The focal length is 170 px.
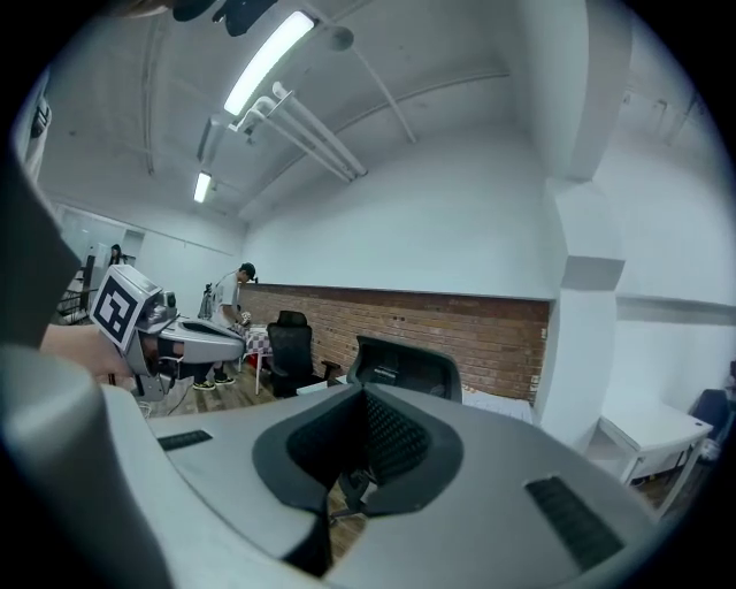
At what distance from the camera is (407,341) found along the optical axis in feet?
4.27

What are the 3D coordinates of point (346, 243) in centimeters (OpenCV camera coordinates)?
(-21.6, -47.5, 164.8)

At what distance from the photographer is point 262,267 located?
2682 millimetres

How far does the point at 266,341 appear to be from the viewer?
1692mm

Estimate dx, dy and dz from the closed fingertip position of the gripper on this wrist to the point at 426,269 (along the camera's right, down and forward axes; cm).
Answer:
(41.4, -21.0, 108.2)

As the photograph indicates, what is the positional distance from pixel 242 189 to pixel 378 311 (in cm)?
332.6

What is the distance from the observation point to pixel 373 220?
1515mm

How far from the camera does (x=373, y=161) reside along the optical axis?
1.65 m

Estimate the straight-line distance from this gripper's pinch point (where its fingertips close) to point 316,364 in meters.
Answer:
1.92

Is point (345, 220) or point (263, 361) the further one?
point (263, 361)

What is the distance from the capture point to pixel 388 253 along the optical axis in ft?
4.53

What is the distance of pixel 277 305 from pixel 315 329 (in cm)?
97.0

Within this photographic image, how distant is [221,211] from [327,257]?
3.61m

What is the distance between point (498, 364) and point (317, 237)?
2.07m

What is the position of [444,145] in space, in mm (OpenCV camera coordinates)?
(688, -1332, 1220)

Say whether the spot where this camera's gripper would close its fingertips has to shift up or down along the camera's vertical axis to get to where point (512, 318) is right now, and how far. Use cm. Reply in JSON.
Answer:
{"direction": "down", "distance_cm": 11.8}

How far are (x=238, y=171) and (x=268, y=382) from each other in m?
3.17

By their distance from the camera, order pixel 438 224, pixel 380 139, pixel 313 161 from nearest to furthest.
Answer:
pixel 438 224
pixel 380 139
pixel 313 161

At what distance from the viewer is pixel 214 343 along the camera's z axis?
0.506ft

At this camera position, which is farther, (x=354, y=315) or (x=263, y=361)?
(x=263, y=361)

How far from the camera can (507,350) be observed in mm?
907

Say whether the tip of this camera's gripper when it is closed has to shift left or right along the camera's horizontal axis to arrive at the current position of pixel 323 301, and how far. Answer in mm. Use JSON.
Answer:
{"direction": "left", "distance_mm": 489}

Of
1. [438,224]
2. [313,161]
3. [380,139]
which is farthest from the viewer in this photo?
[313,161]

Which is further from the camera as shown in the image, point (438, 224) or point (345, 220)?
point (345, 220)

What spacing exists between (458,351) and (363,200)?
5.194ft

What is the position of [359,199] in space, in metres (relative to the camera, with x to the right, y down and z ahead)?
(-0.097, -0.951, 1.657)

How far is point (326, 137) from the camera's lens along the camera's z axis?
1.21 m
